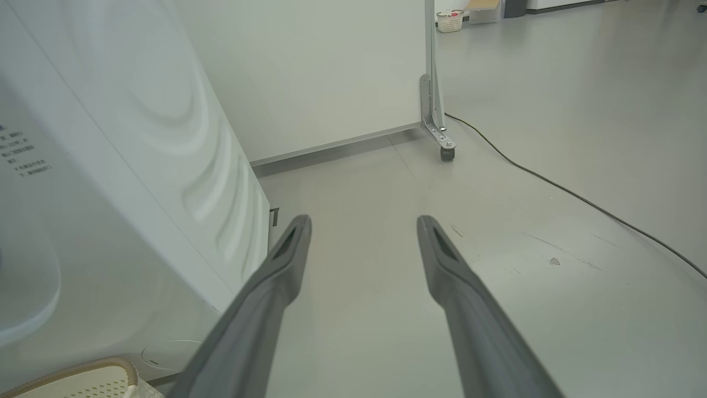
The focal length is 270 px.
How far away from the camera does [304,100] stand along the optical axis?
2.666ft

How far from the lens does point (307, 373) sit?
1.477ft

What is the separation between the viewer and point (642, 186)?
1.958ft

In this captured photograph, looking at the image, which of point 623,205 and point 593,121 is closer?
point 623,205

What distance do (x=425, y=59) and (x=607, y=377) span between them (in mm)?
851

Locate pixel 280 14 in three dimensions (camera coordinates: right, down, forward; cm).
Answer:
(-18.3, -52.7, 67.7)

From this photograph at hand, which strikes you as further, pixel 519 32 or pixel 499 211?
pixel 519 32

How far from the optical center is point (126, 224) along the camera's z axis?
259mm

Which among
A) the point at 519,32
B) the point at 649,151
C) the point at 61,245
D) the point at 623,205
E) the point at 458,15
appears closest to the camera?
the point at 61,245

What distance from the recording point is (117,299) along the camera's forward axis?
319mm

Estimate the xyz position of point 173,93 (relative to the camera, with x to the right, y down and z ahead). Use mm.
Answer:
(-274, -197, 409)

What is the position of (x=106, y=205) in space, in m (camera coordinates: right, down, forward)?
(-0.225, -0.015, 0.243)

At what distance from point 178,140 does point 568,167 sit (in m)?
0.887

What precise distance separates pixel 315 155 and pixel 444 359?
0.841 meters

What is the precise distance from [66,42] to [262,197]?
53.2 centimetres

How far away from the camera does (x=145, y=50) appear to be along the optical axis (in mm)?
358

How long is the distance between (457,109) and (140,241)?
48.10 inches

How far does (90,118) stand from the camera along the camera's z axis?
0.790ft

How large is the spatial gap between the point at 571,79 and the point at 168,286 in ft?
5.340

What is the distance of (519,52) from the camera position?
1679 millimetres

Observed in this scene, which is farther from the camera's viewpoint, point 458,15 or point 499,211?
point 458,15

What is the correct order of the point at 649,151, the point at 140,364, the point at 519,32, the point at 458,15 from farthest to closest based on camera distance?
the point at 458,15 → the point at 519,32 → the point at 649,151 → the point at 140,364

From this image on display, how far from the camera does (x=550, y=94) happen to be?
108.1 cm
